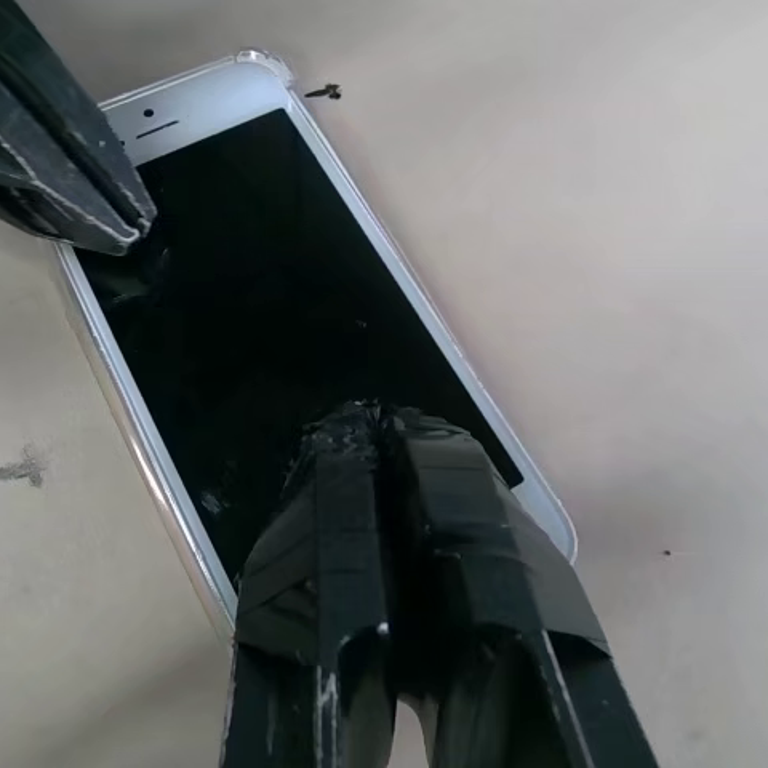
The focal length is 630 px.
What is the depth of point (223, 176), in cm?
12.5
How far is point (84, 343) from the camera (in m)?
0.114
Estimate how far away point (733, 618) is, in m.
0.108
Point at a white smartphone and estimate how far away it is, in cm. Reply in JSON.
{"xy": [269, 308], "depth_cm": 11.7}
